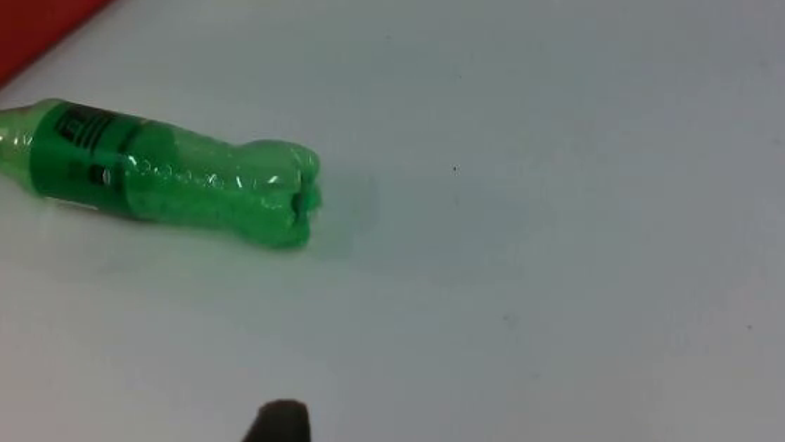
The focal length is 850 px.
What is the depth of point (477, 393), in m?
0.427
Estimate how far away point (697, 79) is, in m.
0.572
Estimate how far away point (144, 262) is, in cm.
49.0
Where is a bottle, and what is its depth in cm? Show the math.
Position in the image: (121, 163)
Edge pixels: (114, 213), (133, 117)
Apparent size = sqrt((133 - 114)^2 + (213 - 117)^2) = 98 px
True size: about 5.6 cm
Depth = focal length * true size / apparent size = 850 * 5.6 / 98 = 48.6 cm
